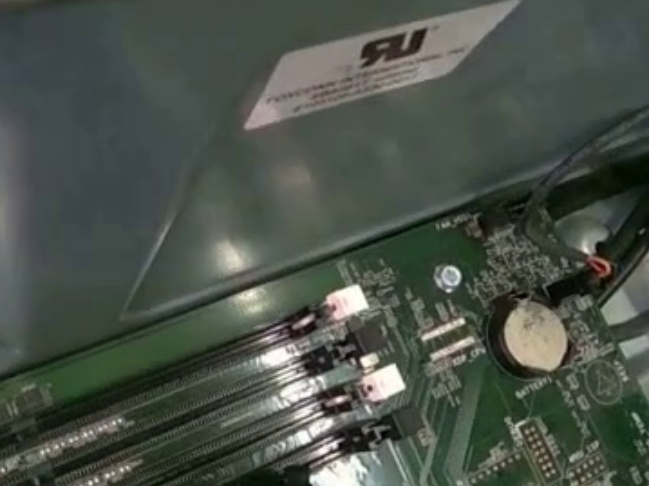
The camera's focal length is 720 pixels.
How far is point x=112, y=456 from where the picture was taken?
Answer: around 15.6 cm
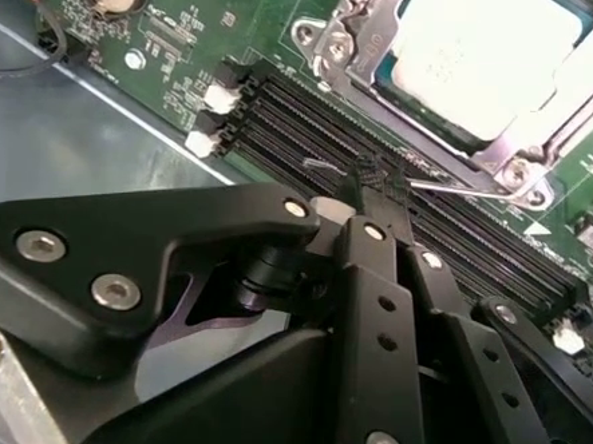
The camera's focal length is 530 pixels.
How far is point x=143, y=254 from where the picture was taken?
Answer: around 8.1 cm
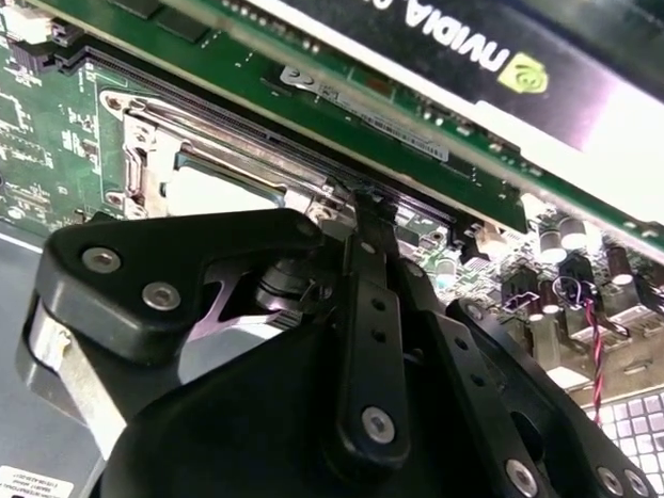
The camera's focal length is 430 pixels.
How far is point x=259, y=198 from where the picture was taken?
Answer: around 15.6 cm
